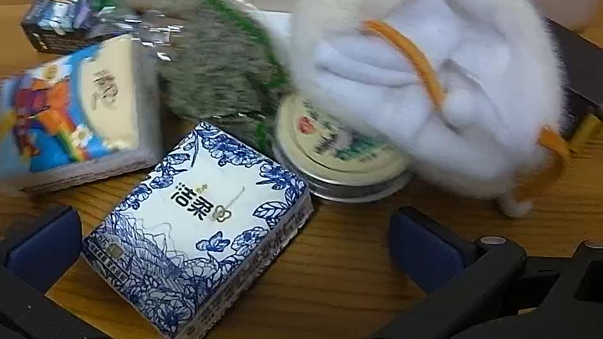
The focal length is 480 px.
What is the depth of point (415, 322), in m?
0.064
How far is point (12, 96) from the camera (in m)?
0.181
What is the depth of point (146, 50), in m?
0.178
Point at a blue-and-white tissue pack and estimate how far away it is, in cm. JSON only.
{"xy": [198, 226], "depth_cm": 12.7}
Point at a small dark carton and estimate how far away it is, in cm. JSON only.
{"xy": [56, 22], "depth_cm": 21.2}
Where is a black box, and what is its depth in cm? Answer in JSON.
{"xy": [586, 75], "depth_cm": 14.6}
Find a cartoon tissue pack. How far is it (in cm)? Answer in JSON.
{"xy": [74, 115], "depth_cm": 16.4}
